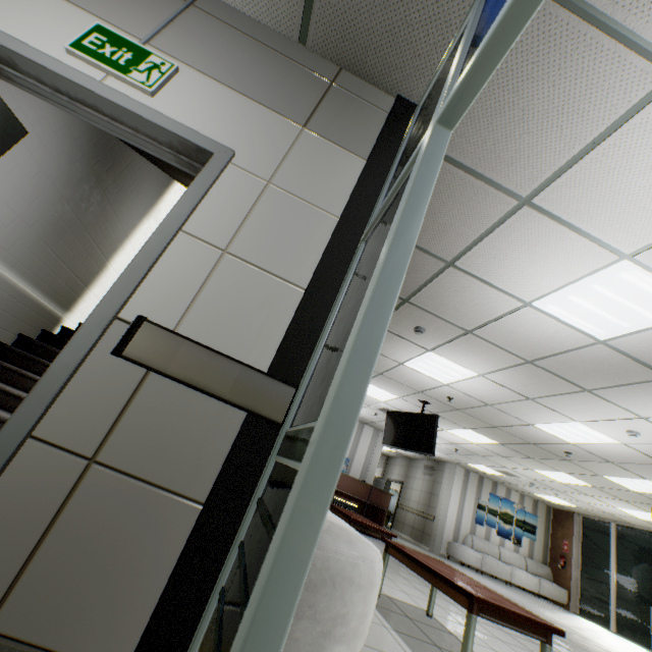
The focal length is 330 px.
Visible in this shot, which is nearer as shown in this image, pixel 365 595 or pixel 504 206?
pixel 365 595

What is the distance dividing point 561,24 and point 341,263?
5.56ft

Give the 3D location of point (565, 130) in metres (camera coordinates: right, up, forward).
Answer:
(1.54, 1.25, 2.10)

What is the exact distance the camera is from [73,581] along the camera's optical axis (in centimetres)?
106

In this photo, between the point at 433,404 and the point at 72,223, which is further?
the point at 433,404

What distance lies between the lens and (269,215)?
171 centimetres

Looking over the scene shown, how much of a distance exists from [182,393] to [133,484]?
1.15 ft

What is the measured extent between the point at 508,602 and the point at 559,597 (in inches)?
541

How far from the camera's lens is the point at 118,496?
3.82 ft

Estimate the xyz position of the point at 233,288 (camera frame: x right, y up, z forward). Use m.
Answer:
(-0.43, 0.17, 1.53)

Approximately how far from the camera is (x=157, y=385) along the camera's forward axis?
51.6 inches

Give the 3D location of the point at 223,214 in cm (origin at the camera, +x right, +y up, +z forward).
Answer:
(-52, 56, 164)

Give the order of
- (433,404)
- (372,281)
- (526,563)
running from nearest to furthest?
(372,281), (433,404), (526,563)

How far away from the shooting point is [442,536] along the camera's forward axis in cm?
1225

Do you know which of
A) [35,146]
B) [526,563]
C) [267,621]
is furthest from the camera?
[526,563]

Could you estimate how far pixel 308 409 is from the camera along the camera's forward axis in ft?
3.67

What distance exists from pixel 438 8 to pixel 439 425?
8995mm

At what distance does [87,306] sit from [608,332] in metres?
6.92

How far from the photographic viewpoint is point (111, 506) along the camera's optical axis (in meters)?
1.15

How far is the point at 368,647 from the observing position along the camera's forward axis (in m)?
2.19

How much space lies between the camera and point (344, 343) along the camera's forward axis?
1.01m

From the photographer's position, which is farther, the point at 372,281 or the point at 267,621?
the point at 372,281

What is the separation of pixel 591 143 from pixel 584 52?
1.85 feet
